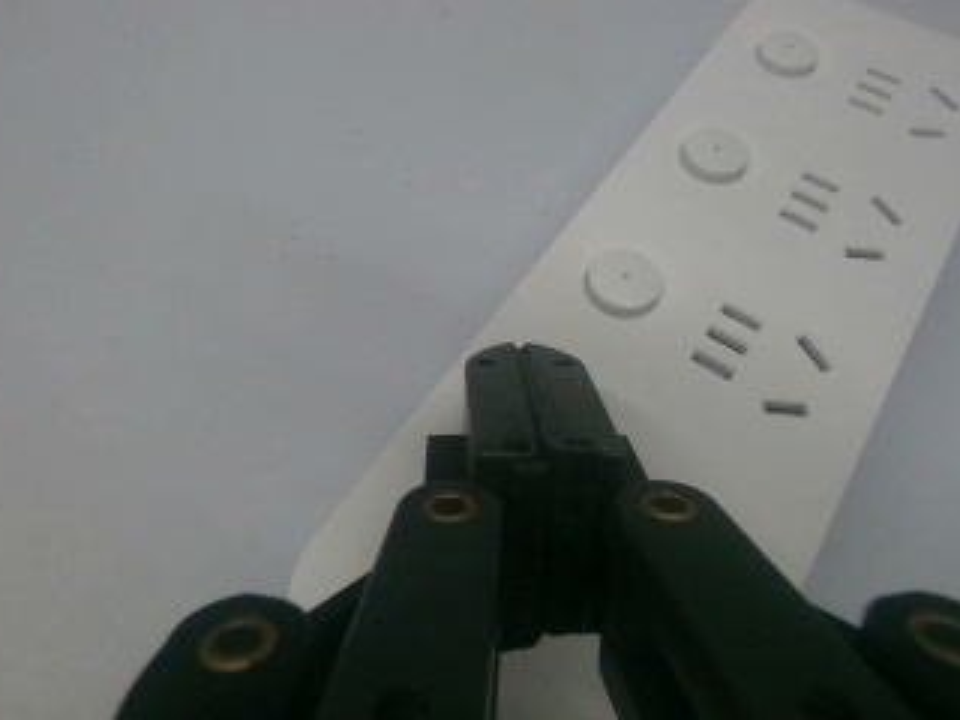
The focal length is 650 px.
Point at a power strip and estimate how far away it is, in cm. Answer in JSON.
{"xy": [730, 280], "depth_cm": 13.2}
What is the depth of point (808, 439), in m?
0.115
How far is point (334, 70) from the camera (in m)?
0.208
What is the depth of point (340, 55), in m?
0.211
